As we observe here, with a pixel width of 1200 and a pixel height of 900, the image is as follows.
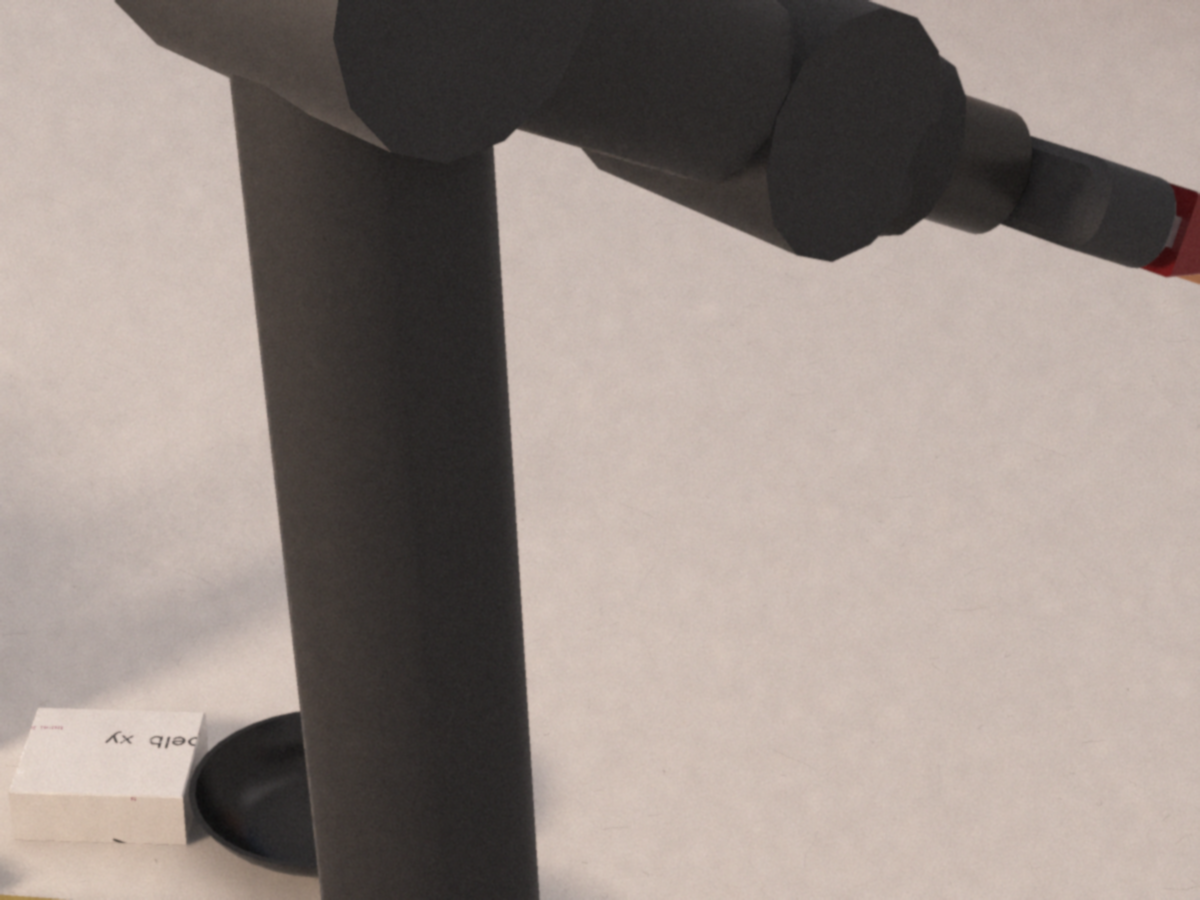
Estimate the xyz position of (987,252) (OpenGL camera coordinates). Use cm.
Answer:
(25.3, 12.9, -196.1)

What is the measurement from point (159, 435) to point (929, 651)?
0.479 metres

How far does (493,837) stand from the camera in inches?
37.07

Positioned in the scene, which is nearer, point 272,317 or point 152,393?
point 272,317

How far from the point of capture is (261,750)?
143.7cm

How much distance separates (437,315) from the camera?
837mm

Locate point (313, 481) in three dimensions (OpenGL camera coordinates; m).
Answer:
(-0.083, -0.009, -0.867)

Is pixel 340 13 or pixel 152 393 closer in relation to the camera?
pixel 340 13

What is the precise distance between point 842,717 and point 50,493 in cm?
47.8

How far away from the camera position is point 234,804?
1.412m

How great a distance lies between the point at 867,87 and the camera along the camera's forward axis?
104.9 cm

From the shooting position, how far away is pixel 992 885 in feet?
4.524

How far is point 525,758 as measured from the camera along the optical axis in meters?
0.950

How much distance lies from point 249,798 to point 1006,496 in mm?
496

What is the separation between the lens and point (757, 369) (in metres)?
1.816

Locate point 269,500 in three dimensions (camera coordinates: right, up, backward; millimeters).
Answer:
(-184, -28, -1675)

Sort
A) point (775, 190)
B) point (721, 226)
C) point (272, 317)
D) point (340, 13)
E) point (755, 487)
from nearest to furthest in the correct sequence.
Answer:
point (340, 13), point (272, 317), point (775, 190), point (755, 487), point (721, 226)

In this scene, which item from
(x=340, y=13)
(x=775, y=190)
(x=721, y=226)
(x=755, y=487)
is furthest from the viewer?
(x=721, y=226)

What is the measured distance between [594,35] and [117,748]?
641 mm

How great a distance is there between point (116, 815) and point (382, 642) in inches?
21.17

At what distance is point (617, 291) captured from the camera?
190.6 centimetres

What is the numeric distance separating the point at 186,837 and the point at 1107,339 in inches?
28.57

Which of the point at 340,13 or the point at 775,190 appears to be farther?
the point at 775,190
